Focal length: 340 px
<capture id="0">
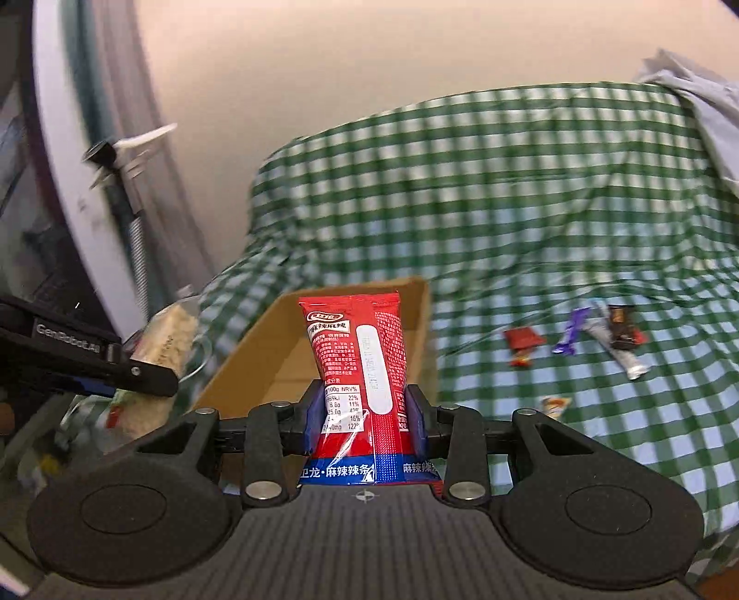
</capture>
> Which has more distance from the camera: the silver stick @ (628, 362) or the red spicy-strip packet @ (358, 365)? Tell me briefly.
Probably the silver stick.
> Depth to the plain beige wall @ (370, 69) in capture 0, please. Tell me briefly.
Estimated at 76.5cm.
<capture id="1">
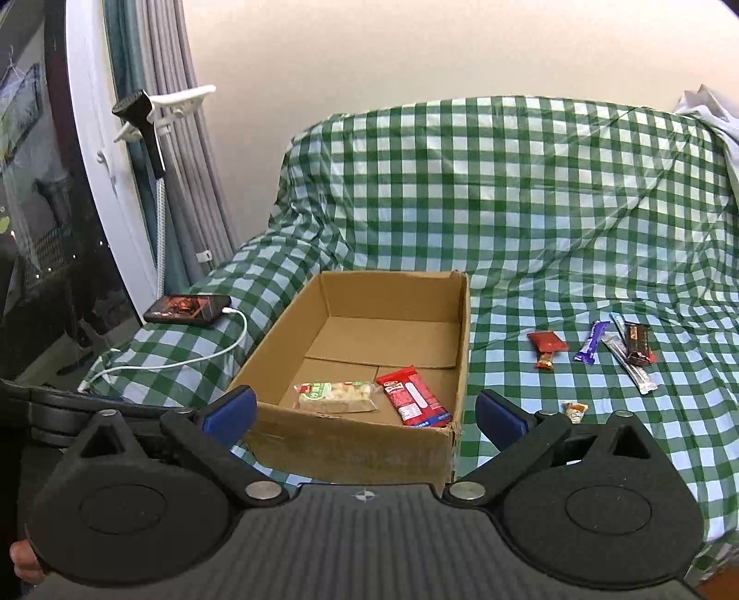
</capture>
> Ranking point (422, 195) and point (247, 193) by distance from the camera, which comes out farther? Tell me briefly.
Probably point (247, 193).
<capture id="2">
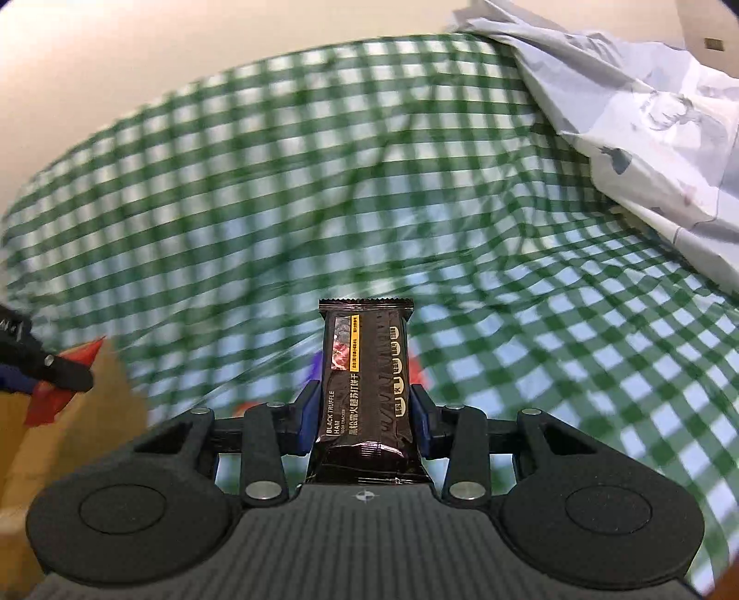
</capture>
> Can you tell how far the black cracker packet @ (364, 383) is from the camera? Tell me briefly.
It's roughly 13.1cm from the lens.
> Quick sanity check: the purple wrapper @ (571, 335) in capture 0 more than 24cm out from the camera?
Yes.
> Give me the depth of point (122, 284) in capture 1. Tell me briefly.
Somewhere near 101.9cm.
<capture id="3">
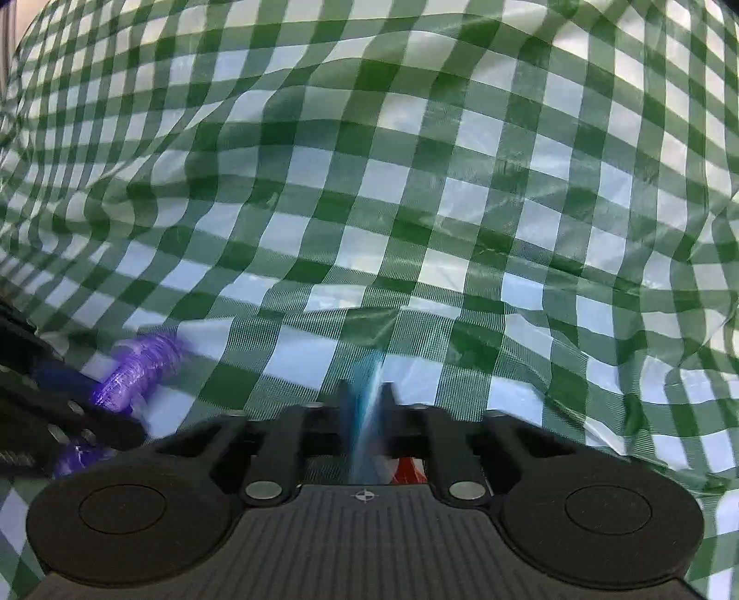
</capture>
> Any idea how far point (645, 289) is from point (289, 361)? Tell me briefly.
Best guess: 27.0cm.
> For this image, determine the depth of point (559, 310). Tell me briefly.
It's about 21.6cm away.
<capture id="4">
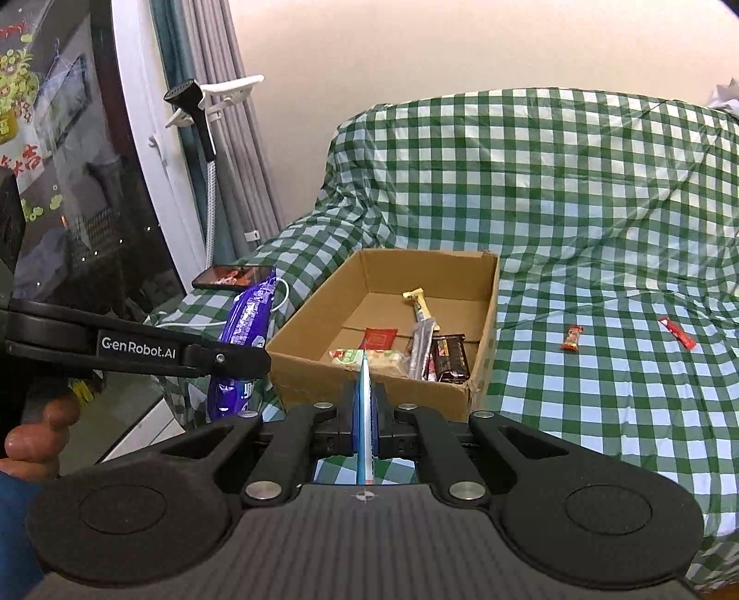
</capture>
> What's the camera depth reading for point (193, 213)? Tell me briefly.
Looks like 113.2cm.
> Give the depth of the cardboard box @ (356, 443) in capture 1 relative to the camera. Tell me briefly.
Roughly 35.0cm.
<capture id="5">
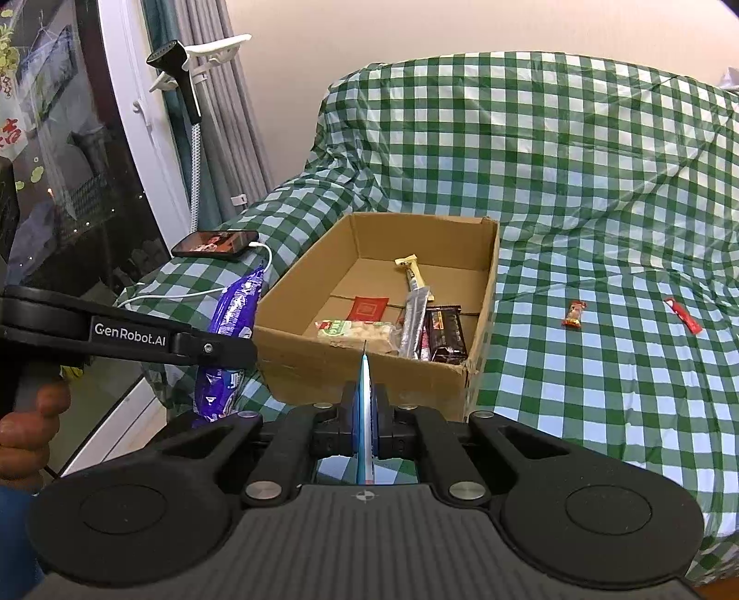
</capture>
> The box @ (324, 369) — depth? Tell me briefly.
About 38.2cm from the camera.
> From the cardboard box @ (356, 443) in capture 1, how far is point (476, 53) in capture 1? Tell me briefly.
They're about 91.9cm apart.
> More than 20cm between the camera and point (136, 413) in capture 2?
Yes.
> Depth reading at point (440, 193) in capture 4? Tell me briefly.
Roughly 80.1cm from the viewpoint.
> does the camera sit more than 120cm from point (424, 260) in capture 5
No.
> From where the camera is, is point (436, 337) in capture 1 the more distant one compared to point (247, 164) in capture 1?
No.
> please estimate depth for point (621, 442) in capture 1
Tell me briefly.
I'd estimate 7.1cm.
